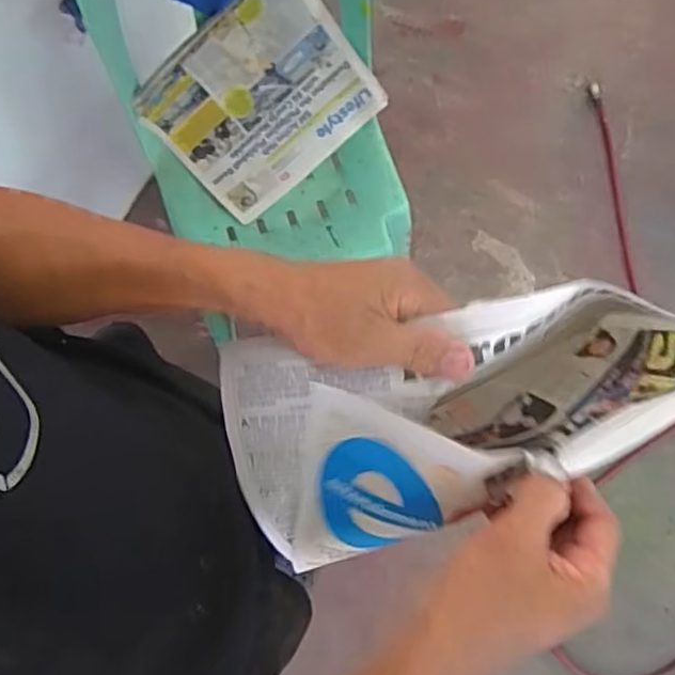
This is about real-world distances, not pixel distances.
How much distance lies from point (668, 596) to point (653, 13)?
4.478 feet

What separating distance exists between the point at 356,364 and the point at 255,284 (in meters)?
0.077

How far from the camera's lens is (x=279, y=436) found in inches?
18.06

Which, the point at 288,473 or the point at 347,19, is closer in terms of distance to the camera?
the point at 288,473

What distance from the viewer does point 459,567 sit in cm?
36.3

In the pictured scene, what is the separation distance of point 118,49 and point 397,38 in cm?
84.9

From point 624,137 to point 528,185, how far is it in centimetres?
27.3

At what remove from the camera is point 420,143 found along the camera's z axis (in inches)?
63.12

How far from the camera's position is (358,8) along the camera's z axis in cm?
107.5

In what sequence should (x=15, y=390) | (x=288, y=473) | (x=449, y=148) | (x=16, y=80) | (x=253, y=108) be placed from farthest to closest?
1. (x=449, y=148)
2. (x=253, y=108)
3. (x=16, y=80)
4. (x=288, y=473)
5. (x=15, y=390)

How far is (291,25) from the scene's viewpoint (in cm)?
111.0

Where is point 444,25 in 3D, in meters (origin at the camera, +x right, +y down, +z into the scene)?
(0.258, -0.747, 1.682)

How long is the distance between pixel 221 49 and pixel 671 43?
1.182 meters

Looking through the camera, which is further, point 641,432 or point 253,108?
point 253,108

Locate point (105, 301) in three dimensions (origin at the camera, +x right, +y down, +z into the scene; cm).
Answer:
(-14.4, -2.2, 42.7)

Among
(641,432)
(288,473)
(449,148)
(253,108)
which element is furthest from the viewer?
(449,148)

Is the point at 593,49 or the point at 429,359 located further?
the point at 593,49

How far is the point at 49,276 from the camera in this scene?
0.413m

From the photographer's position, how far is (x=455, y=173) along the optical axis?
5.251 feet

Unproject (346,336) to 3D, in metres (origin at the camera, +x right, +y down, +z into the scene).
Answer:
(0.005, 0.000, 0.391)

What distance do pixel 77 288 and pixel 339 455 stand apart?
19.3cm

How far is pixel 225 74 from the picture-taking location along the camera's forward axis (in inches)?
44.36

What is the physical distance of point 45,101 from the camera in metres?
1.084
